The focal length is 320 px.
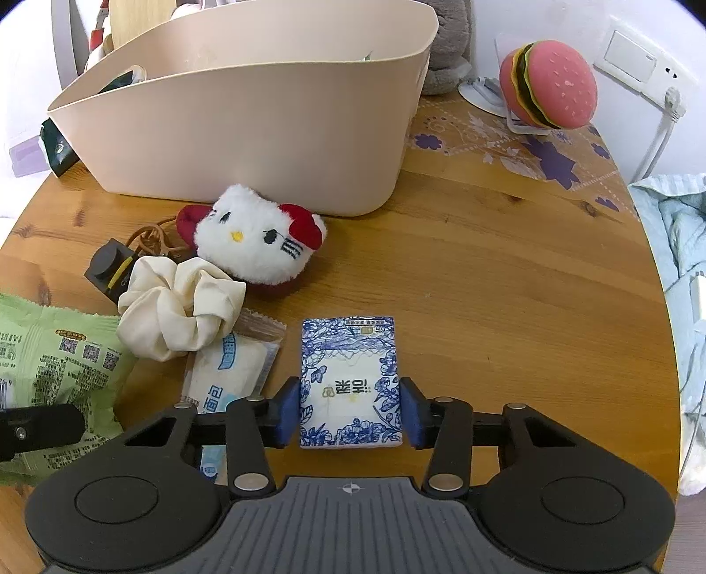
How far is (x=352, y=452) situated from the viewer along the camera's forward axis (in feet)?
0.51

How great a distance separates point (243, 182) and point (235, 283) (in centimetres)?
7.1

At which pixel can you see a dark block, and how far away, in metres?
[108, 265], 0.153 metres

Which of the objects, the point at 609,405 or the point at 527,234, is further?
the point at 527,234

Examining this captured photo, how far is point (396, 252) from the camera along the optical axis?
207mm

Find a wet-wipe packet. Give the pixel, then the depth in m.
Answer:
[230,371], 0.156 m

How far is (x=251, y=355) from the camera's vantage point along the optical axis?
16.6 centimetres

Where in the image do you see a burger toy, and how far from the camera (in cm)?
(552, 84), 19.0 cm

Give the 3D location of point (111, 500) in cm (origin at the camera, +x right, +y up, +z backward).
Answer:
(-4.5, -3.5, -4.2)

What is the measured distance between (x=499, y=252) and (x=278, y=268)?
0.483ft

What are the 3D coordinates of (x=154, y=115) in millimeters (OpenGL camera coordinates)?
(-109, 109, -137)

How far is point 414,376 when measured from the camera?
0.565 feet

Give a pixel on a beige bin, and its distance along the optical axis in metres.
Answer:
(247, 133), 0.147 metres

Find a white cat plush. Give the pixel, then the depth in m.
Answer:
(260,239), 0.157 m

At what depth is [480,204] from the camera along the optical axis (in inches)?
8.97

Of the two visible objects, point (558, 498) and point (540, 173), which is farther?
point (540, 173)

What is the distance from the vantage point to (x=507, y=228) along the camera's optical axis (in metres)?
0.22

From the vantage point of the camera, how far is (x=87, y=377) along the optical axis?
0.401 ft

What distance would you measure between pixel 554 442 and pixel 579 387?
13.1cm

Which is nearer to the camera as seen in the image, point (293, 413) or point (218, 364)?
point (293, 413)

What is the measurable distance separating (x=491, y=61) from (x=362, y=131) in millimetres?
320

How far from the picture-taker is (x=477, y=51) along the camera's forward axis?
0.29m

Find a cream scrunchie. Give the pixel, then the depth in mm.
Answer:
(177,305), 145 mm
